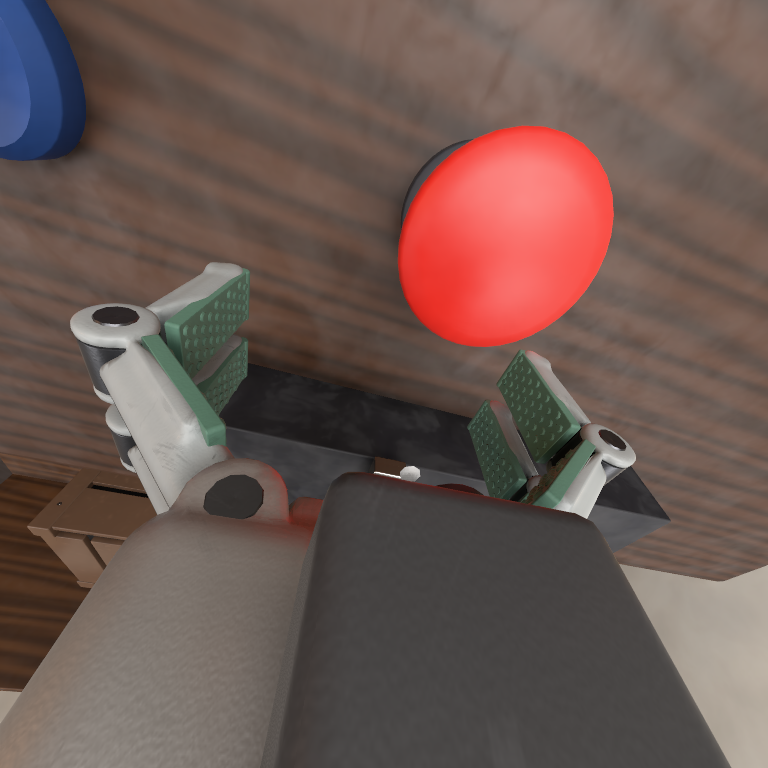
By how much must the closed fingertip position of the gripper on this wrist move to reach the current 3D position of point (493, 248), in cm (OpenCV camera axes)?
(5.5, -5.5, 0.8)

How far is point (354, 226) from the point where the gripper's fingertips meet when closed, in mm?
154

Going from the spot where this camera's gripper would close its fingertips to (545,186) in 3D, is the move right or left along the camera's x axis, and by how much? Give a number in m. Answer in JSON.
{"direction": "right", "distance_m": 0.071}

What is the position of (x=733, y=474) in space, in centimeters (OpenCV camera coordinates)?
(48.3, 12.5, 41.7)

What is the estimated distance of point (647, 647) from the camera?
25 millimetres

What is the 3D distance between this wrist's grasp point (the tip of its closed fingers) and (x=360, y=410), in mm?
186

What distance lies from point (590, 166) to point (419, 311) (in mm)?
95

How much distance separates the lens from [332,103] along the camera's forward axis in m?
0.193

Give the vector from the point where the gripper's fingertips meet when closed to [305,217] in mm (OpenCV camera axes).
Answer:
(-58, -119, 99)

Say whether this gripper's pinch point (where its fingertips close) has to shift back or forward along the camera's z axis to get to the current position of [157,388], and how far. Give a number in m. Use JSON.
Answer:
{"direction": "back", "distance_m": 0.076}

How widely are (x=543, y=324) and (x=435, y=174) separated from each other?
0.098 m

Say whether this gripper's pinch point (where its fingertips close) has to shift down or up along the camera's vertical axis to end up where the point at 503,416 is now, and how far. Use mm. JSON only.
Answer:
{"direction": "down", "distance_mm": 25}

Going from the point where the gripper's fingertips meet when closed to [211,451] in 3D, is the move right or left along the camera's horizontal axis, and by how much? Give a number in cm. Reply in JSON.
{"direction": "left", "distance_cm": 3.0}

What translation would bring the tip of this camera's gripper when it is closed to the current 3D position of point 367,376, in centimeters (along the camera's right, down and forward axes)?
(-1.5, 0.2, 19.3)

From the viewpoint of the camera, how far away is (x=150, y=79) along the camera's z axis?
18.9cm

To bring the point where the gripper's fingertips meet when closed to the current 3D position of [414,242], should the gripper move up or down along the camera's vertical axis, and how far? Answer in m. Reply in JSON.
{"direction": "up", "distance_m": 0.059}

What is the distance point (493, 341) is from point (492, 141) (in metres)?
0.095

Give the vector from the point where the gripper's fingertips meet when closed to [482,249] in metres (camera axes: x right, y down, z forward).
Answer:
(0.050, -0.054, 0.009)

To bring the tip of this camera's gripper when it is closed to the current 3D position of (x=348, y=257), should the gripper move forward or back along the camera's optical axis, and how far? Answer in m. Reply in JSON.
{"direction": "forward", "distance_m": 0.116}

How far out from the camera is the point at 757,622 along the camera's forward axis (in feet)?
4.833
